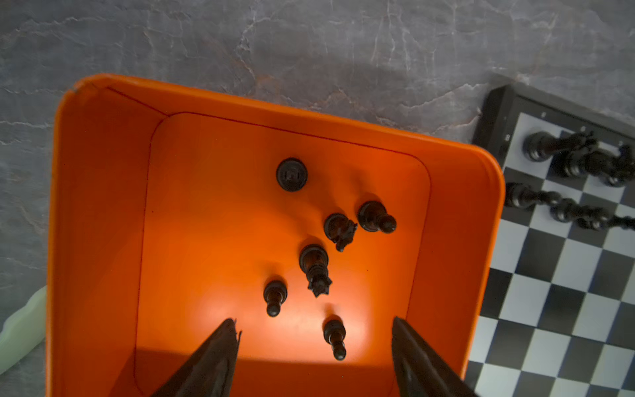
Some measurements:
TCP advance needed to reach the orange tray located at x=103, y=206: 0.032 m
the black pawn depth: 0.149 m
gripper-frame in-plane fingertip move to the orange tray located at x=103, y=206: 0.099 m to the left, 0.039 m up
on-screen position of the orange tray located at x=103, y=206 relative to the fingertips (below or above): above
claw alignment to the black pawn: 0.014 m to the right, 0.055 m down
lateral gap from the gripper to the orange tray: 0.099 m to the left
